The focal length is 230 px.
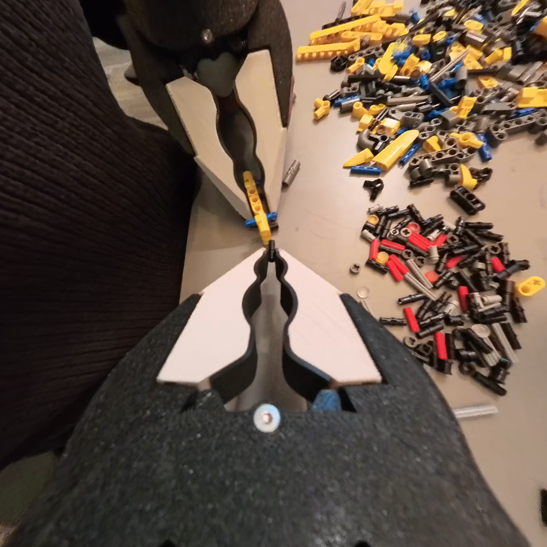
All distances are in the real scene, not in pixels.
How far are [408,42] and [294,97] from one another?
11.3cm

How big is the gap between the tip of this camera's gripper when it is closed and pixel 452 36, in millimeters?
251

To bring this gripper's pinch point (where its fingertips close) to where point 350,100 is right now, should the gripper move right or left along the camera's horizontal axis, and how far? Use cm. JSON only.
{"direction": "right", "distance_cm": 7.0}

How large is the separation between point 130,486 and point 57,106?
5.95 inches

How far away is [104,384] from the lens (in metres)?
0.063

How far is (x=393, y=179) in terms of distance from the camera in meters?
0.186

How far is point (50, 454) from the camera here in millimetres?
229

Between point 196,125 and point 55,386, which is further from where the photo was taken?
point 196,125

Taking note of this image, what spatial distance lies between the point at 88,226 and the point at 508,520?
18.0cm

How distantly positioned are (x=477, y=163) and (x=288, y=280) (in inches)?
7.53

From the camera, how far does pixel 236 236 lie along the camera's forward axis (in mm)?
194

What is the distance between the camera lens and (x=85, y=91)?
120 millimetres

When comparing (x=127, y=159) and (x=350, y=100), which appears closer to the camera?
(x=127, y=159)

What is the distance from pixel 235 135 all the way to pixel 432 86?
177 millimetres

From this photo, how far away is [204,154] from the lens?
6.13 inches

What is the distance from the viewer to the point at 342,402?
0.200 feet

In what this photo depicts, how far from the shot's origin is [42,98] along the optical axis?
3.98 inches

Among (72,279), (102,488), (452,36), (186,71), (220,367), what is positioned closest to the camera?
(102,488)

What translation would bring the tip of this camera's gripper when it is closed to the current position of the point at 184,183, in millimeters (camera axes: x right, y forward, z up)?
(-81, 56, 68)

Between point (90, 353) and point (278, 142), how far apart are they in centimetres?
17.7

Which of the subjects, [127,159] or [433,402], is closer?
[433,402]

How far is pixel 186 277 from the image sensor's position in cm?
19.0

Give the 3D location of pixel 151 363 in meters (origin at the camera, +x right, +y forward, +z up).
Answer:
(-0.036, 0.068, -0.027)

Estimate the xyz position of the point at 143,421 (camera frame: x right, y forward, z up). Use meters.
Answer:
(-0.031, 0.055, -0.036)

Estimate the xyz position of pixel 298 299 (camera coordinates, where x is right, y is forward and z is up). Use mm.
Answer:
(10, 94, -11)

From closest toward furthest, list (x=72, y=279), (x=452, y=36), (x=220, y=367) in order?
(x=220, y=367) < (x=72, y=279) < (x=452, y=36)

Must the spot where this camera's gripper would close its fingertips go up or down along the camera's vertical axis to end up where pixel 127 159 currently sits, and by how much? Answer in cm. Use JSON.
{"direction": "up", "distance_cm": 5.9}
